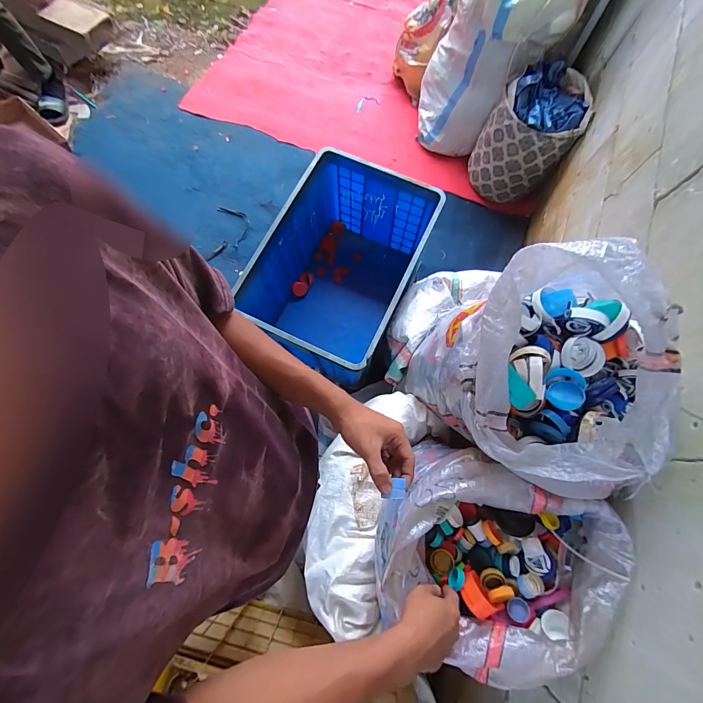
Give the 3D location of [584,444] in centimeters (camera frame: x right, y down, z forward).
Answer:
(36.4, 14.6, 54.2)

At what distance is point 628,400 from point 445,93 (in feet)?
5.623

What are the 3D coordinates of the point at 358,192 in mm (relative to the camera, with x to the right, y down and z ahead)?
(25, -565, 1229)

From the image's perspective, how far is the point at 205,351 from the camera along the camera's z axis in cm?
31.2

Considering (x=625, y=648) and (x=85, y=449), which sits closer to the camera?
(x=85, y=449)

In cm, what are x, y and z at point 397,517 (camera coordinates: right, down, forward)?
(8.9, 32.3, 67.5)

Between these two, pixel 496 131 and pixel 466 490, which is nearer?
pixel 466 490

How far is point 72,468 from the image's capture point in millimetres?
187

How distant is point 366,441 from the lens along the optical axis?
0.450m

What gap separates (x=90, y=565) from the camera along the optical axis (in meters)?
0.192

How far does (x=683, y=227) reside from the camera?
0.699 m

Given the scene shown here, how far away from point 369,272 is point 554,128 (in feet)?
3.190

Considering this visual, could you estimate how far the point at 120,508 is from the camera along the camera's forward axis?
213 mm

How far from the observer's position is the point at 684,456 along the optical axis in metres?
0.518

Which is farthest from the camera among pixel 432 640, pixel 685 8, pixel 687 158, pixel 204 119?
pixel 204 119

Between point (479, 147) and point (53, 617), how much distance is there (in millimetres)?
2030

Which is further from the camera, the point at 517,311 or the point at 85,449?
the point at 517,311

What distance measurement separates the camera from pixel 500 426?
0.544 meters

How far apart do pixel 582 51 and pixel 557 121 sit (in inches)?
22.98

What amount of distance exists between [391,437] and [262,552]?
0.210 meters

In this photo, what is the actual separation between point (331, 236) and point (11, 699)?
56.36 inches

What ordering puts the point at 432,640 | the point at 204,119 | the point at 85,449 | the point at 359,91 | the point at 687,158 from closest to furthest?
the point at 85,449 → the point at 432,640 → the point at 687,158 → the point at 204,119 → the point at 359,91

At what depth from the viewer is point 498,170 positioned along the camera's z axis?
1.619 m
